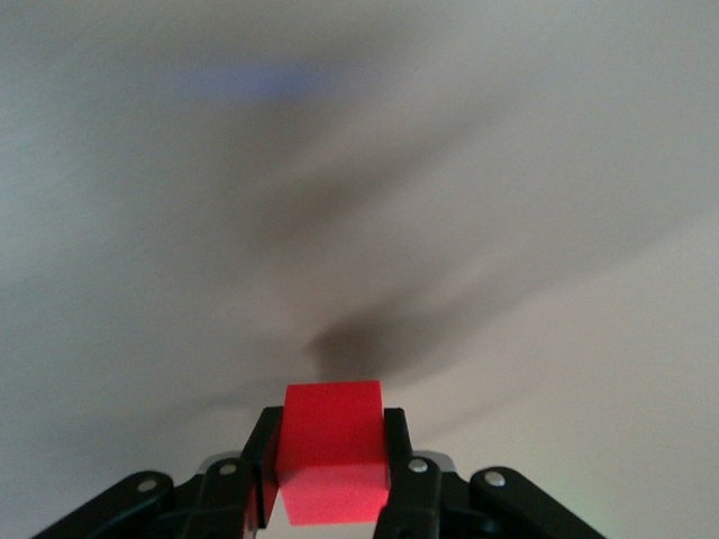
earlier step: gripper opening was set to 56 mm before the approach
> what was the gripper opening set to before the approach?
56 mm
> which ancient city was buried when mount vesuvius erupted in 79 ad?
pompeii was buried by the eruption, along with nearby herculaneum.
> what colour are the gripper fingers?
the gripper fingers are black.
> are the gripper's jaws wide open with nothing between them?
no, they're holding something
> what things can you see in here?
there's a red block, a two-fingered gripper with screws, and a pale blurry surface with shadows and a faint blue patch.
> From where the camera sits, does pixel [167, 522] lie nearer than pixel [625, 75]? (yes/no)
Yes
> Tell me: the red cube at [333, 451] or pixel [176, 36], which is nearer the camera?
Pixel [176, 36]
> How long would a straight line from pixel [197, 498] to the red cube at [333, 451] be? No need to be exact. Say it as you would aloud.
Four centimetres
